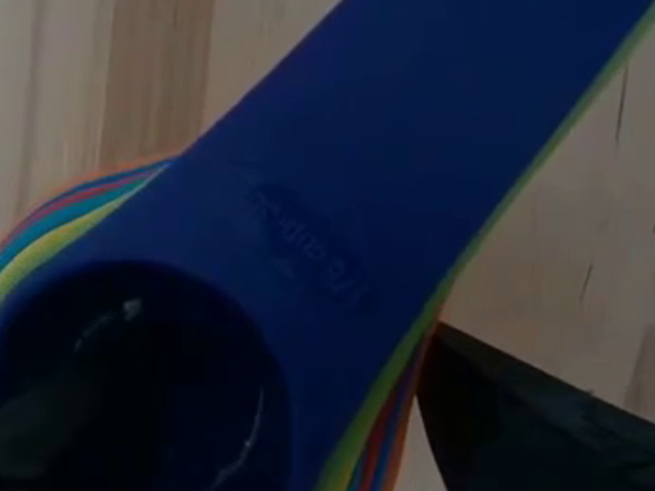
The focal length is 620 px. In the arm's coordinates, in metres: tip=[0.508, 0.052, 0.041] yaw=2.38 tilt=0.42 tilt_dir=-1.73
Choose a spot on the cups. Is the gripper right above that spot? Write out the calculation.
Cups: pixel (375, 241)
Going straight down, the gripper lands at: (303, 353)
Gap right in the image ≈ 0.014 m
Gap up in the image ≈ 0.020 m
Image right, in the arm's axes = (cos(yaw), sin(yaw)) = (cos(2.38), sin(2.38)) = (-0.724, 0.690)
Image up, in the arm's axes = (-sin(yaw), cos(yaw)) = (-0.690, -0.724)
Move = gap right × image right + gap up × image up = 0.014 × (-0.724, 0.690) + 0.020 × (-0.690, -0.724) = (-0.024, -0.005) m
Target = tip + move = (0.508, 0.052) + (-0.024, -0.005) = (0.484, 0.047) m
Distance to move = √((-0.024)² + (-0.005)²) = 0.025 m
Lined up (within 0.02 m)? 0.025 ≥ 0.02, so no
